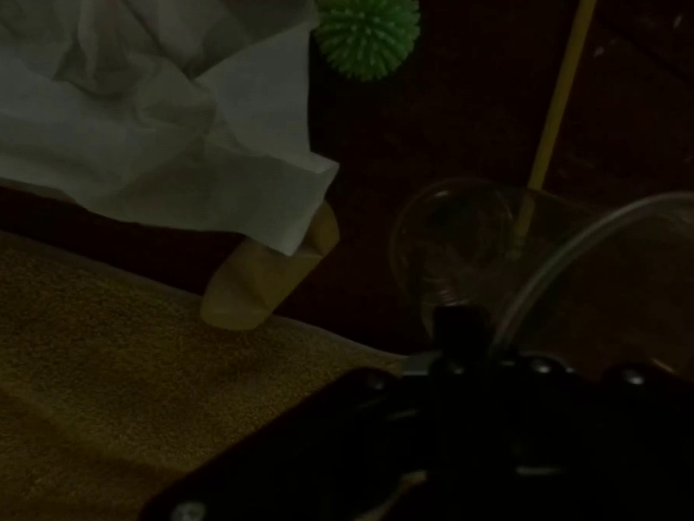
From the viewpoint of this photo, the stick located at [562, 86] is 25.1 cm away.
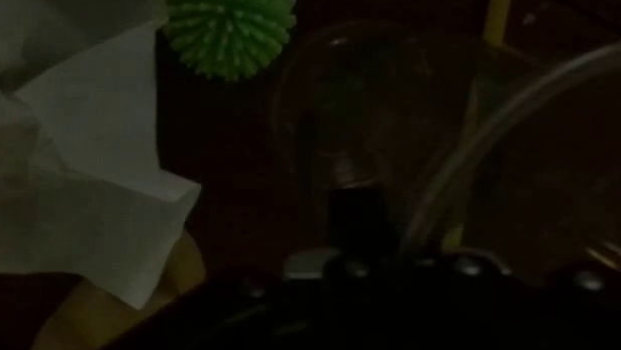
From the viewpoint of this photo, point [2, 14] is 17.7 cm away.
